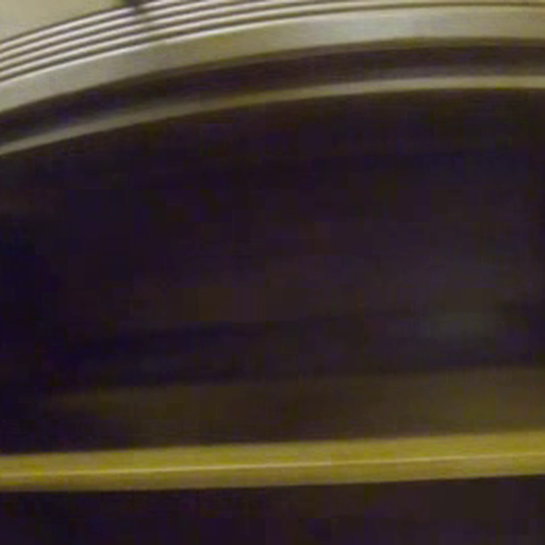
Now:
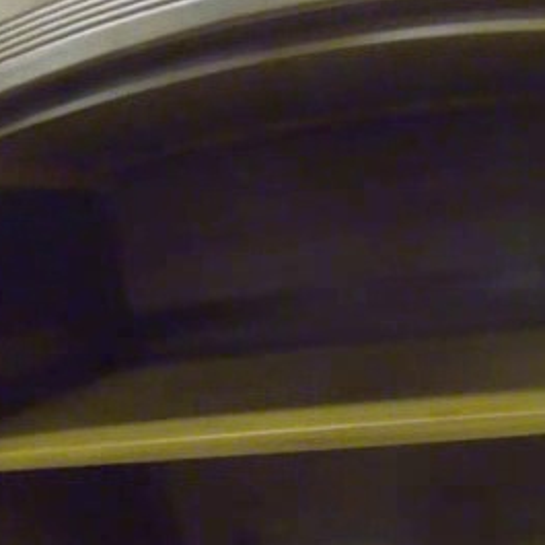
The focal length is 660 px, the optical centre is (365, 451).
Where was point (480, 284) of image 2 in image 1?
[401, 325]
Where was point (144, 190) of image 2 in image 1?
[87, 220]
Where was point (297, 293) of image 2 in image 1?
[225, 327]
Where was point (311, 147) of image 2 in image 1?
[247, 185]
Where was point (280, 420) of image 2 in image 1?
[190, 457]
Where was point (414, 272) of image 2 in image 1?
[338, 311]
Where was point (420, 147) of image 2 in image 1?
[352, 189]
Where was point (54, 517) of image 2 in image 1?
out of view
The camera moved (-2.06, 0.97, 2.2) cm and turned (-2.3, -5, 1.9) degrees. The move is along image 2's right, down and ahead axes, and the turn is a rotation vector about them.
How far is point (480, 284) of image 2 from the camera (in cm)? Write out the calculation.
Same point in image 1: (401, 325)
Lens distortion: too large to triangulate
Depth ~ 53.5 cm
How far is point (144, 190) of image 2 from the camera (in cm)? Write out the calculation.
Same point in image 1: (87, 220)
Lens distortion: too large to triangulate
Depth ~ 54.1 cm
